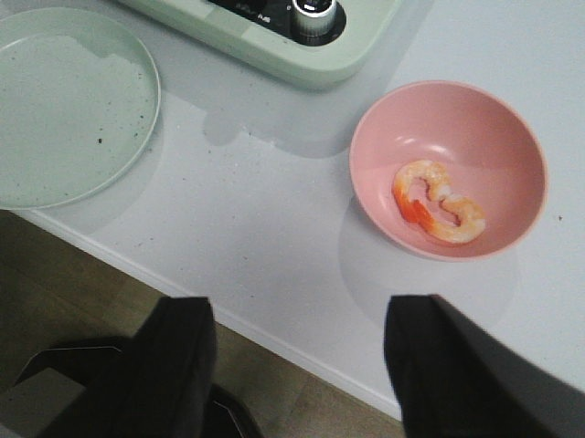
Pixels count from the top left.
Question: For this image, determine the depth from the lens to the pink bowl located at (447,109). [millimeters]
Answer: It's 341 mm away.

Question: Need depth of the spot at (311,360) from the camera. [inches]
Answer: The spot at (311,360) sits about 13 in away.

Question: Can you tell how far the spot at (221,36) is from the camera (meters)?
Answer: Looks like 0.35 m.

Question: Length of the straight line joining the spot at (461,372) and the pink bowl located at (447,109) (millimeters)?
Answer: My estimate is 291 mm.

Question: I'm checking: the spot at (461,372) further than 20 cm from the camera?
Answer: no

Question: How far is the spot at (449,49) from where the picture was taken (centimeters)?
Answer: 41 cm from the camera.

